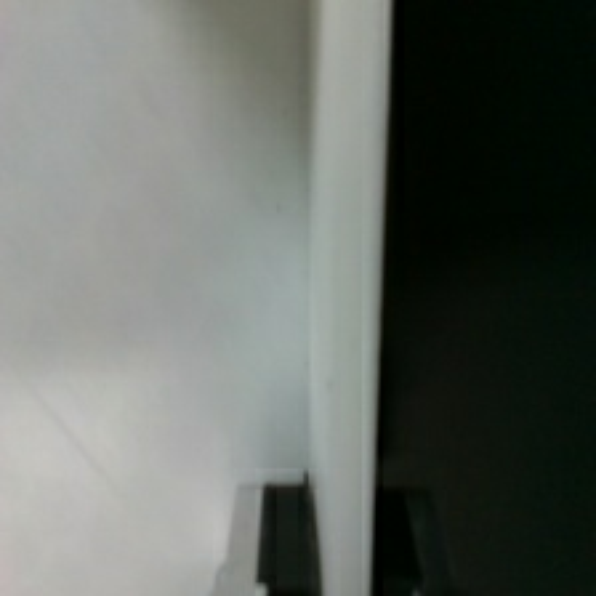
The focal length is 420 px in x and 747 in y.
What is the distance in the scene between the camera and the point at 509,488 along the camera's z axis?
0.103m
